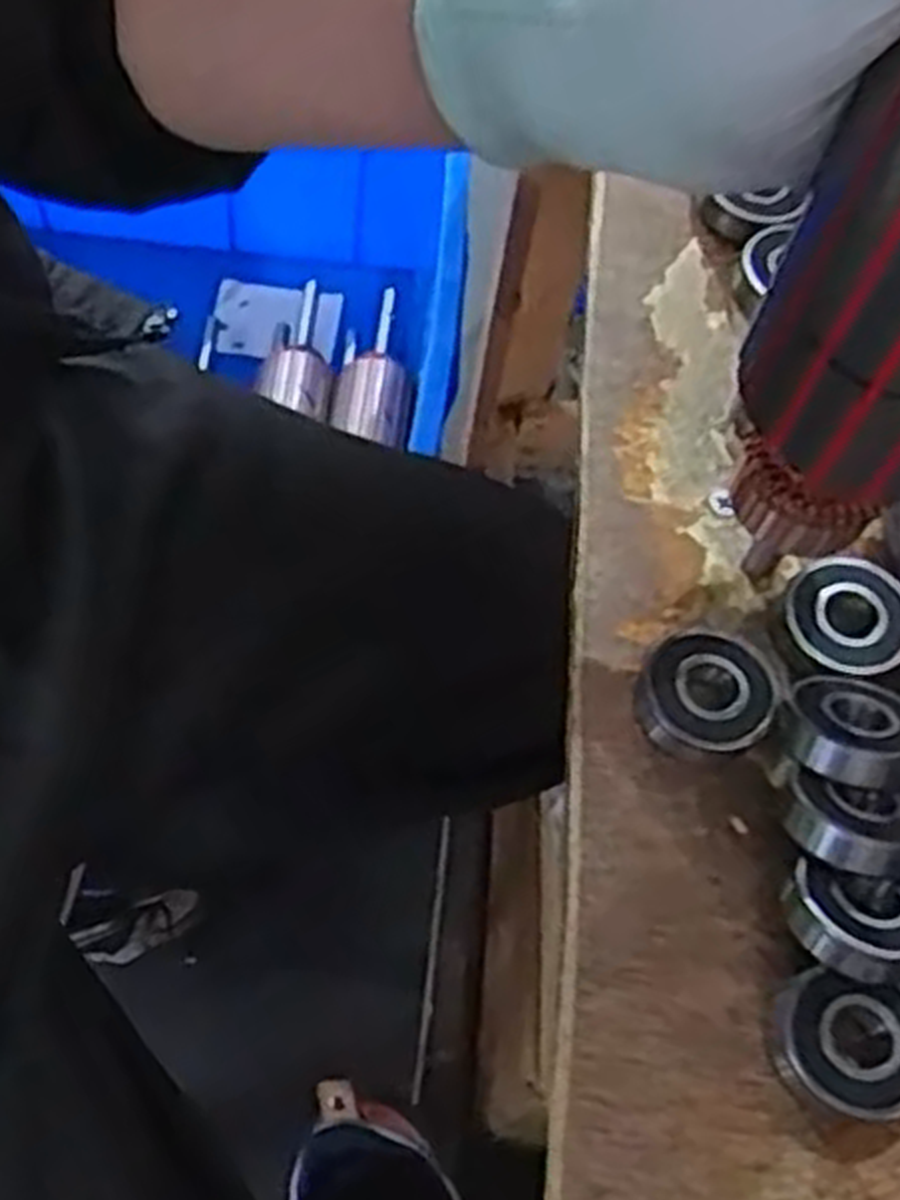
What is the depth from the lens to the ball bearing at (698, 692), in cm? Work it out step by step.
Edges: (632, 692), (783, 692)
Actual size across the view ≈ 3.6 cm
Size in the image = 783 − 632 = 151 px
Focal length ≈ 1200 px
Distance = focal length × actual size / size in the image = 1200 × 3.6 / 151 = 28.6 cm
